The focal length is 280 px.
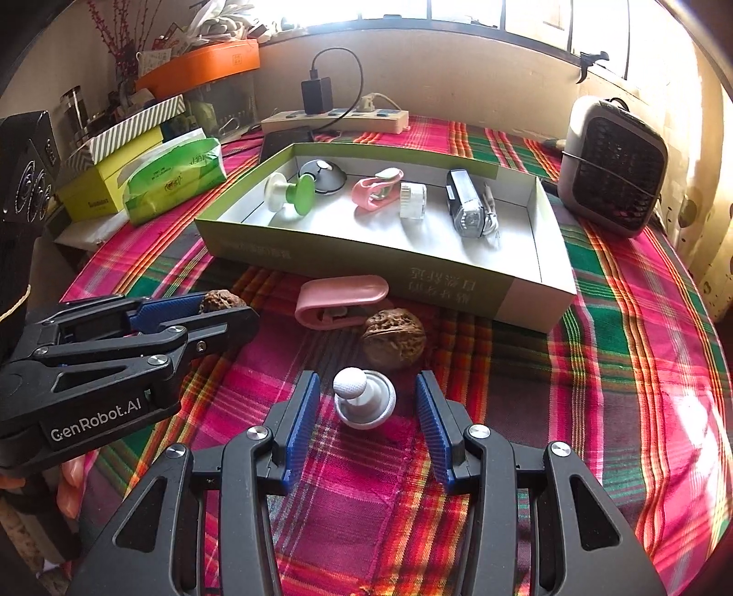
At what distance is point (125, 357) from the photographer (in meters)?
0.070

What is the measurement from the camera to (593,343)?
131 mm

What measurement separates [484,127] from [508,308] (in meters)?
0.499

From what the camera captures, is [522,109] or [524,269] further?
[522,109]

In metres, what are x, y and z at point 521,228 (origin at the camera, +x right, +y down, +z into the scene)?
(0.129, -0.065, 0.200)

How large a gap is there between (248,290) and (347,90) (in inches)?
20.81

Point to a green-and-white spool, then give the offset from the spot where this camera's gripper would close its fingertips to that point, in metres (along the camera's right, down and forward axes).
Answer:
(293, 192), offset (-0.055, -0.123, 0.068)

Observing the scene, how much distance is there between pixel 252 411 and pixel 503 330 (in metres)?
0.137

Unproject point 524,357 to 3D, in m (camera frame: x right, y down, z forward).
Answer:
(0.085, 0.026, 0.131)

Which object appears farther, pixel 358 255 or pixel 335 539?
pixel 358 255

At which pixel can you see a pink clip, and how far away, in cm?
(378, 188), 20.6 cm

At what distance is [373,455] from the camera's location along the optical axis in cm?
10.7

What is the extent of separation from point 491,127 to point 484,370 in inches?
20.93

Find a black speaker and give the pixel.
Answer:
[28, 174]

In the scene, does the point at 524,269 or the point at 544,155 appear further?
the point at 544,155

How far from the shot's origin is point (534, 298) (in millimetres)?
124

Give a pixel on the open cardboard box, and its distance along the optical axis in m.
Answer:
(458, 284), 0.135 m

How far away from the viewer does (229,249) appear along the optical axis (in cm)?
17.7

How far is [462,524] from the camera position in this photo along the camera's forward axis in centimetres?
8.4

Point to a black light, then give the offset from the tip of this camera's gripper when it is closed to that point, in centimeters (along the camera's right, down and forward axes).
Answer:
(465, 208), offset (6.7, -10.3, 4.5)

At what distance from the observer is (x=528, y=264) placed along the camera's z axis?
174 mm

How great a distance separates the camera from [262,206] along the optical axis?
231 mm

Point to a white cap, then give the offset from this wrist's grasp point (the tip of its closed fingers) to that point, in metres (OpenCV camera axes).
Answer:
(412, 199), offset (0.033, -0.113, 0.059)
